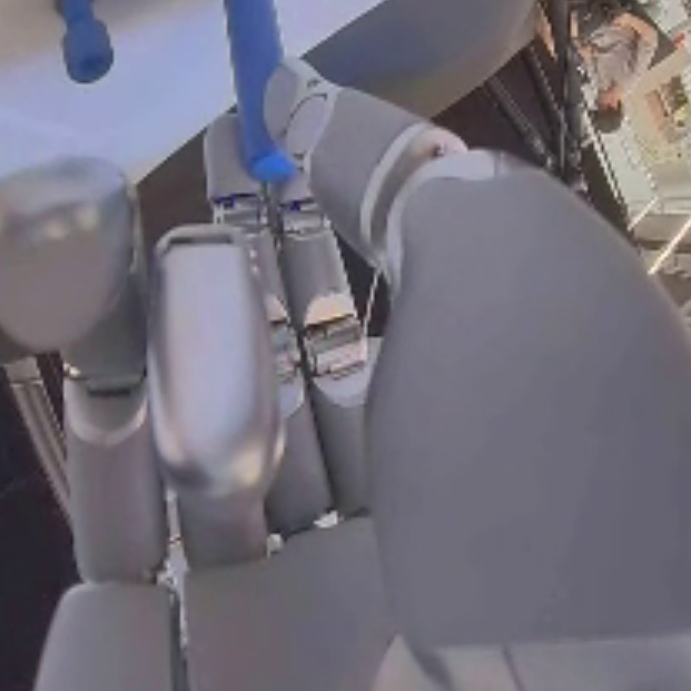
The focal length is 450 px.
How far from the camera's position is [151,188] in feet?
0.858

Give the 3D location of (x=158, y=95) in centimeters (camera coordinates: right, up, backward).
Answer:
(-8.1, 8.0, -16.9)

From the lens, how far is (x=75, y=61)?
0.305 feet

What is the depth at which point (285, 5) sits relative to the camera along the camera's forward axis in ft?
0.540

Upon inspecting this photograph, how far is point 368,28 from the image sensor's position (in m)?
0.233

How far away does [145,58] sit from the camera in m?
0.141

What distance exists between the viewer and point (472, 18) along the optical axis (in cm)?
31.0

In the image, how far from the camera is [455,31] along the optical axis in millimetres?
321

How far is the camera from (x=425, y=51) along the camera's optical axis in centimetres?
32.4

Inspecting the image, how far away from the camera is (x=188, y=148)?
0.243 meters

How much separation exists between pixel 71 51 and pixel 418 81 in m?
0.364

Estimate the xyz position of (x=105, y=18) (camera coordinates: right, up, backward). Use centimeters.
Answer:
(-7.6, 7.4, -11.0)

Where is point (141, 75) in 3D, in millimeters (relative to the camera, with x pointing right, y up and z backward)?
(-80, 78, -149)
